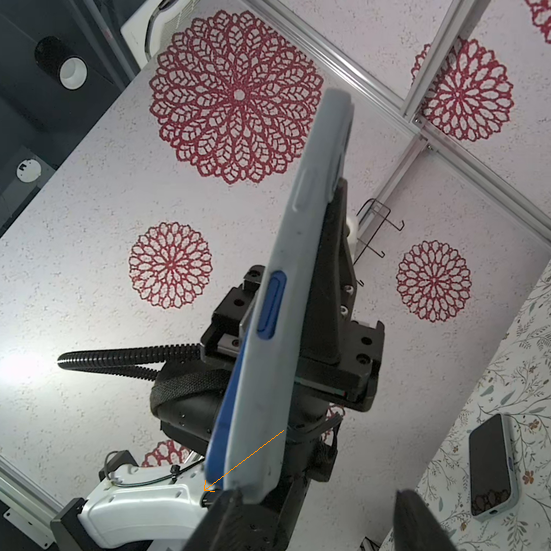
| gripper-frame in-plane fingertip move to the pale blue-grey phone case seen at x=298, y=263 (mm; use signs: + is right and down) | -5, -47 |
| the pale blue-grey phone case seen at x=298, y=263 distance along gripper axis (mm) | 49 |
